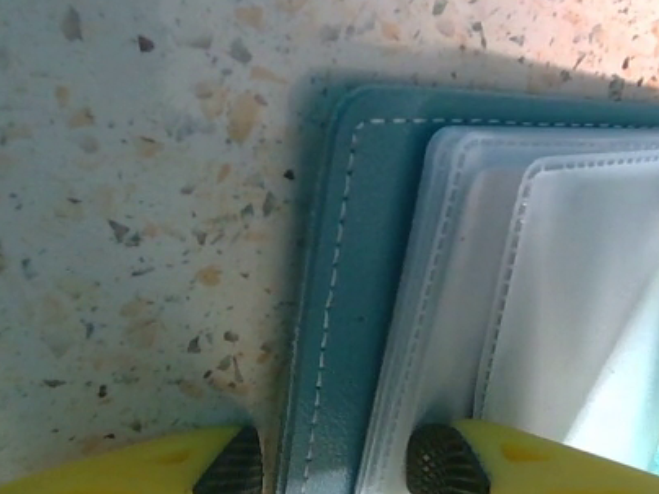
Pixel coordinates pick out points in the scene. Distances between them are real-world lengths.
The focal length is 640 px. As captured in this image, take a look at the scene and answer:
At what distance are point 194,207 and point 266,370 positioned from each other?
2.7 centimetres

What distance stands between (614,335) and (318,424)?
51 millimetres

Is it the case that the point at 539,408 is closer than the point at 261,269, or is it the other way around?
the point at 261,269

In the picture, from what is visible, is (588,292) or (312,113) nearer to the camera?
(312,113)

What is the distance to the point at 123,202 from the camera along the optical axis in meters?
0.07

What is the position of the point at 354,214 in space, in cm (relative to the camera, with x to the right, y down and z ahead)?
(0.3, -0.4, 7.9)

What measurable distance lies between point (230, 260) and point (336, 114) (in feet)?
0.07

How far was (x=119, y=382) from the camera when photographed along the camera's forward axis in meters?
0.08

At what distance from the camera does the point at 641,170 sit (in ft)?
0.30

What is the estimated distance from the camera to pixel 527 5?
0.08 m

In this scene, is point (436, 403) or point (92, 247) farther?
point (436, 403)

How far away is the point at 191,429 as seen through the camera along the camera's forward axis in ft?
0.28

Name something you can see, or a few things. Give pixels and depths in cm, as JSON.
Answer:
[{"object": "wallet", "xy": [367, 201], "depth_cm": 7.9}]

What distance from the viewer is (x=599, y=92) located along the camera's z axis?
3.63 inches

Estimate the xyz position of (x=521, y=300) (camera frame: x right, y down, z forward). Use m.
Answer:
(0.027, 0.008, 0.090)

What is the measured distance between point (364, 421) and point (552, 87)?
0.180ft

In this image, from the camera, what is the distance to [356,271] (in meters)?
0.08

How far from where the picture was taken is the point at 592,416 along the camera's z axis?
4.36 inches
